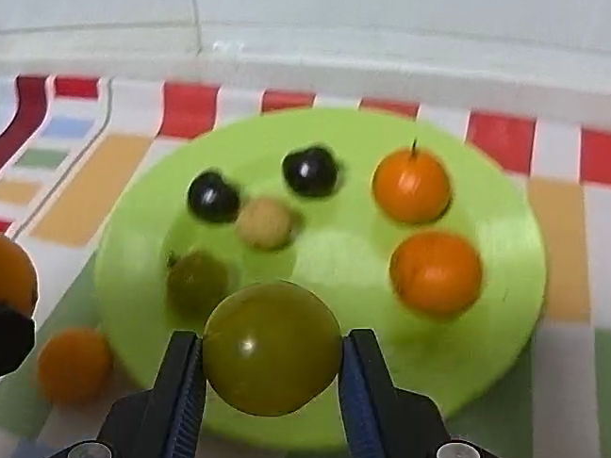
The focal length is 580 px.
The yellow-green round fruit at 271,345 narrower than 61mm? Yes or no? yes
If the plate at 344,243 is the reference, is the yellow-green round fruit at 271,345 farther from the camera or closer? closer
